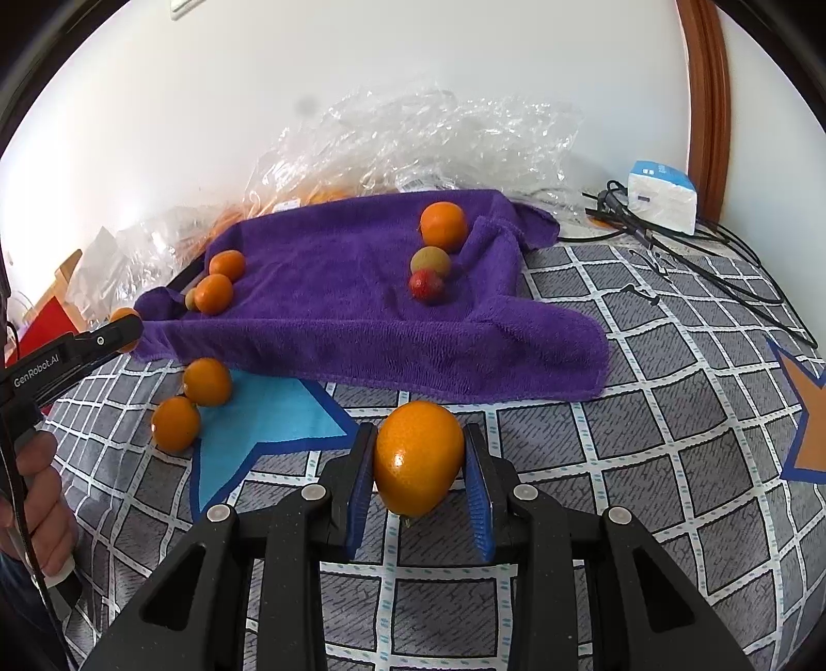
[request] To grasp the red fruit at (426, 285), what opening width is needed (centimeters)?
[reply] 2.2 centimeters
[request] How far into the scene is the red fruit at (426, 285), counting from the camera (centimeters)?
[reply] 19.3 centimeters
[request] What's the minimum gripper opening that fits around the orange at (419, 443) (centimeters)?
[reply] 2.9 centimeters
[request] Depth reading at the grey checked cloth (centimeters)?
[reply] 10.7 centimeters
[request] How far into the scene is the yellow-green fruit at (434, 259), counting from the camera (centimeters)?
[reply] 20.8 centimeters
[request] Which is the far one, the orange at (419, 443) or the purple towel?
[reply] the purple towel
